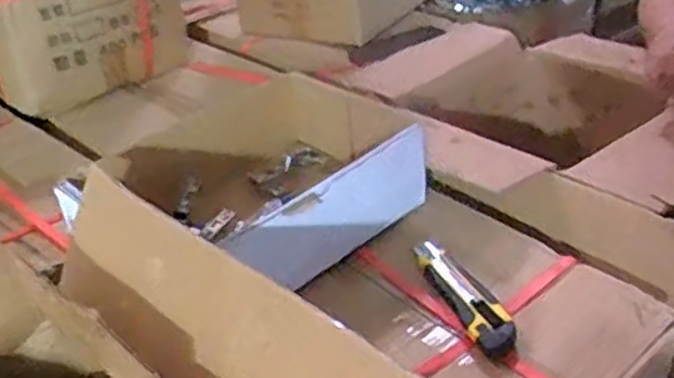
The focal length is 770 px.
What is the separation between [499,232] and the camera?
76.5 cm

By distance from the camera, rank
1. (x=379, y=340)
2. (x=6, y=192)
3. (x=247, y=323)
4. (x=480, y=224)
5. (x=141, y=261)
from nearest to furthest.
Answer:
1. (x=247, y=323)
2. (x=141, y=261)
3. (x=379, y=340)
4. (x=480, y=224)
5. (x=6, y=192)

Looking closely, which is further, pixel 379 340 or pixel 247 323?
pixel 379 340

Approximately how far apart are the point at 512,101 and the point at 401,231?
1.558ft

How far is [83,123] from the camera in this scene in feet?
3.675

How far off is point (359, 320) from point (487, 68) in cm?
59.8

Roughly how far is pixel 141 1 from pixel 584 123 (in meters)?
0.668

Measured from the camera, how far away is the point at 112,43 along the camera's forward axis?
1.137 m

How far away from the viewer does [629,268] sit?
743 mm

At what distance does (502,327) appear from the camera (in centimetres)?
64.8

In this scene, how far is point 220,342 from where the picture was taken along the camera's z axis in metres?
0.562

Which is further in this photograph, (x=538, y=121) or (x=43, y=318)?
(x=538, y=121)

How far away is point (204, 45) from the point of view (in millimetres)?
1329

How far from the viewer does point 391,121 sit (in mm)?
837

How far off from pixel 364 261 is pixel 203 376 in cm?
23.2

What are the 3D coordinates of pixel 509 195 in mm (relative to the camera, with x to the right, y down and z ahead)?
(180, 7, 801)

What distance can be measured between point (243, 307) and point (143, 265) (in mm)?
114

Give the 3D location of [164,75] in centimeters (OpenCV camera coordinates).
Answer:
(-27.3, -17.9, 121.4)

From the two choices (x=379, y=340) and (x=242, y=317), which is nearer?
(x=242, y=317)

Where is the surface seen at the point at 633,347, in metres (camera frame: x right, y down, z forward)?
(0.244, 0.131, 0.633)

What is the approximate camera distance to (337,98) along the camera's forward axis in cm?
86.2

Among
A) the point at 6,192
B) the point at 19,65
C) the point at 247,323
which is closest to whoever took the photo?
the point at 247,323

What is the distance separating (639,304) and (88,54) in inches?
32.60
